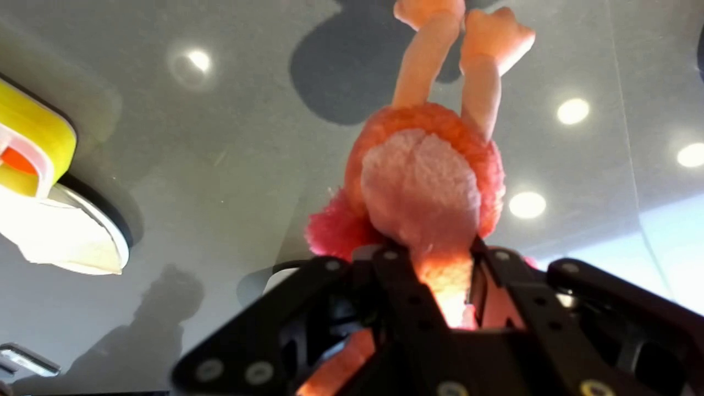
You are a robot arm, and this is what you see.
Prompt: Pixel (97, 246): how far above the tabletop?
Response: 3.1 centimeters

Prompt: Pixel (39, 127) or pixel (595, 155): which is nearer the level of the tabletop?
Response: Pixel (595, 155)

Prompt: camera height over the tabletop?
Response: 31.4 centimeters

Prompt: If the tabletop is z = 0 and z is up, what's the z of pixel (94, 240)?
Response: 3.0 centimeters

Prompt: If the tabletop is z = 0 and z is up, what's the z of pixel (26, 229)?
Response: 3.4 centimeters

